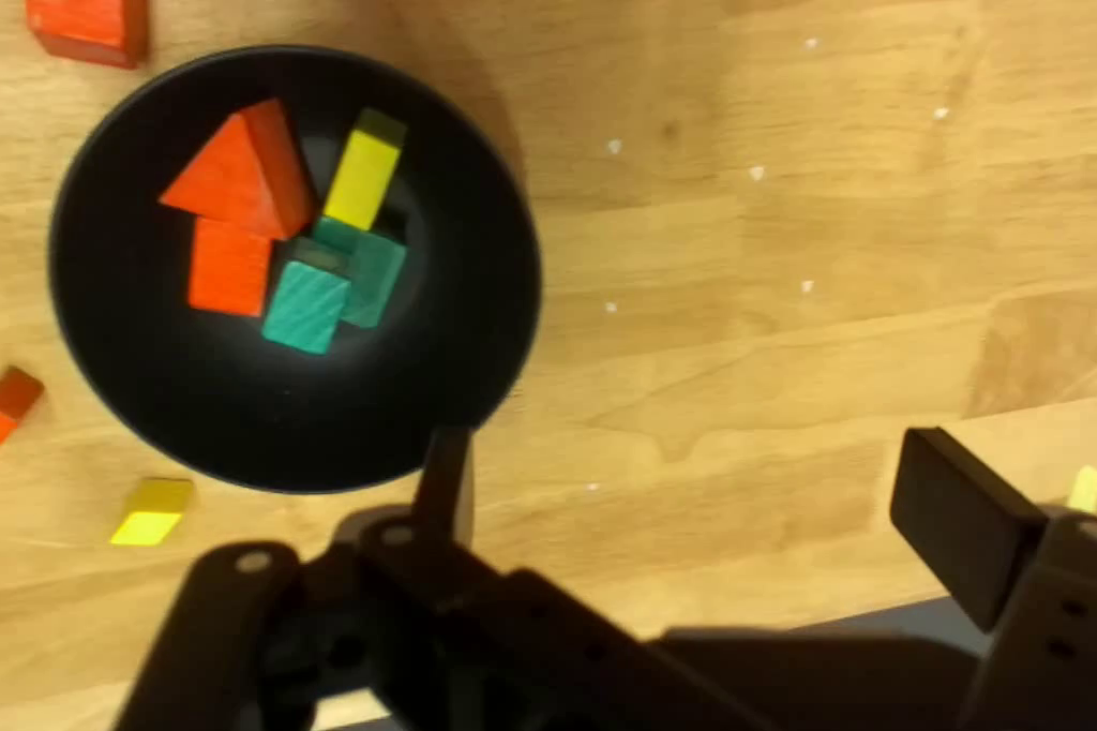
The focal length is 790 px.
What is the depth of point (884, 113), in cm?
37.1
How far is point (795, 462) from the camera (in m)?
0.46
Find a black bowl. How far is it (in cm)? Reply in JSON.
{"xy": [441, 354], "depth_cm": 35.2}
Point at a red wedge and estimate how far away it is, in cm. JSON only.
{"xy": [233, 177], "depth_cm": 27.7}
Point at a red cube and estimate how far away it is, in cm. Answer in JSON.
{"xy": [229, 269], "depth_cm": 29.8}
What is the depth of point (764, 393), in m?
0.43
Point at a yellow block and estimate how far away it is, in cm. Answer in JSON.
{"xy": [365, 177], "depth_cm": 29.9}
